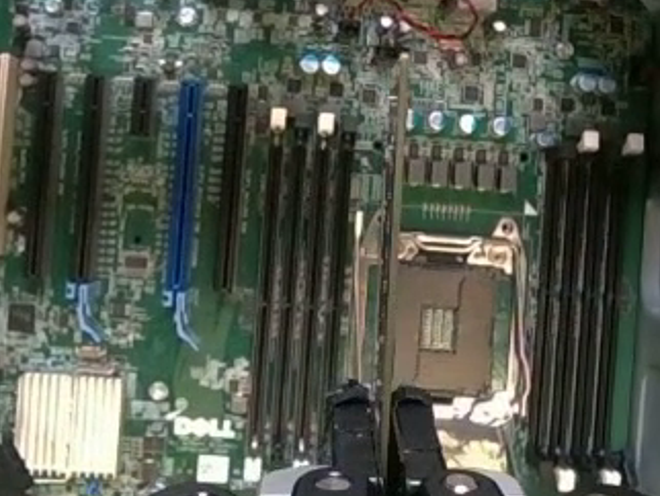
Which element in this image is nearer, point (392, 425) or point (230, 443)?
point (392, 425)

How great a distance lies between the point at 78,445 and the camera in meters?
0.348

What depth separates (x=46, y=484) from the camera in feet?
1.154

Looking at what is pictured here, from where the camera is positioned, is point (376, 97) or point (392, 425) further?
point (376, 97)

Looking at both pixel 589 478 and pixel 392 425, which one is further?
pixel 589 478

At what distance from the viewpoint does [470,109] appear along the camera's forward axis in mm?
359

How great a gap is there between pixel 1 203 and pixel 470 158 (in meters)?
0.204

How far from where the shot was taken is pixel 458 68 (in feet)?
1.172

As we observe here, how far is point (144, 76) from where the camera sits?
13.70 inches

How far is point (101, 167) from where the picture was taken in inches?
13.52

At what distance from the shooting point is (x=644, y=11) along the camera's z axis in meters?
0.364

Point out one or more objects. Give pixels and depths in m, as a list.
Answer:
- socket (447,308): 0.362 m

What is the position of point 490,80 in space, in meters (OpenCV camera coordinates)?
(0.072, -0.075, 0.360)

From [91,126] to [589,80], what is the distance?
0.220 meters

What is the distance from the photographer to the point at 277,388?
1.168ft

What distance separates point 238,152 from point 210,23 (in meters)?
0.060

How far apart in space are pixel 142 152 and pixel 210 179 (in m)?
0.032

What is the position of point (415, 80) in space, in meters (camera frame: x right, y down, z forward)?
(0.038, -0.075, 0.357)
